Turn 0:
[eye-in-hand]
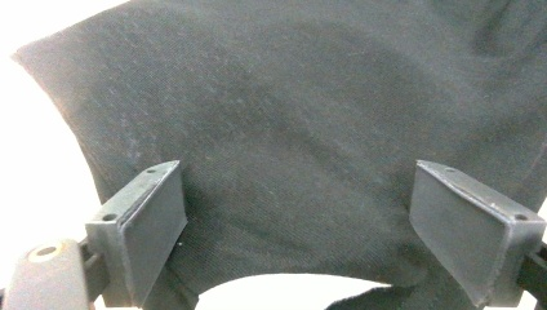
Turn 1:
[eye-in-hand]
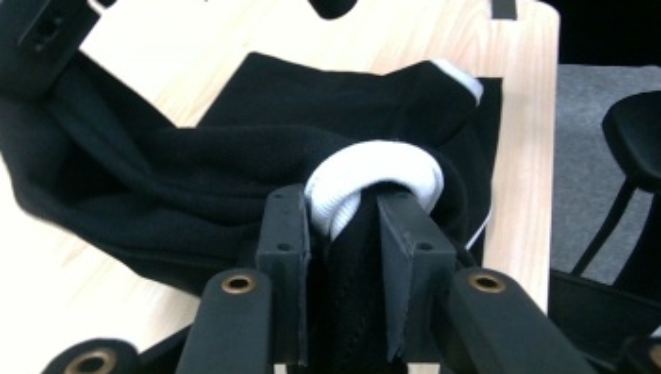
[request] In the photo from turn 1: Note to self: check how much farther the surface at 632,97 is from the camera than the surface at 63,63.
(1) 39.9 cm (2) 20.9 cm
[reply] (2) 20.9 cm
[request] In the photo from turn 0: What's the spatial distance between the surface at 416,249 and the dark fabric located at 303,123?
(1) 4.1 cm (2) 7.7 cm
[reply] (2) 7.7 cm
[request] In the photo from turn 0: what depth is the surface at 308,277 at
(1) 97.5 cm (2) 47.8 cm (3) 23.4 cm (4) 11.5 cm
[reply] (4) 11.5 cm
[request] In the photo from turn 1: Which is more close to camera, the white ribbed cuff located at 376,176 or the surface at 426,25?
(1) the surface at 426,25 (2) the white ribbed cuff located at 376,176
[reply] (2) the white ribbed cuff located at 376,176
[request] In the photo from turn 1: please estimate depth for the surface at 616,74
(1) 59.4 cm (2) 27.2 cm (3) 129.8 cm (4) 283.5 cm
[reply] (3) 129.8 cm
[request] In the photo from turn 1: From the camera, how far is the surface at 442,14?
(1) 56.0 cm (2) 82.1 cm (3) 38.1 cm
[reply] (3) 38.1 cm
